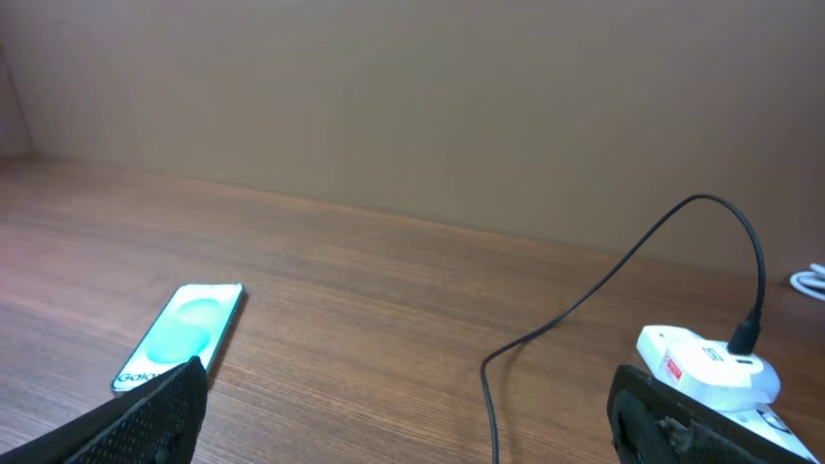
Please say if the socket at (709,367) is on the left or right of the tool.
right
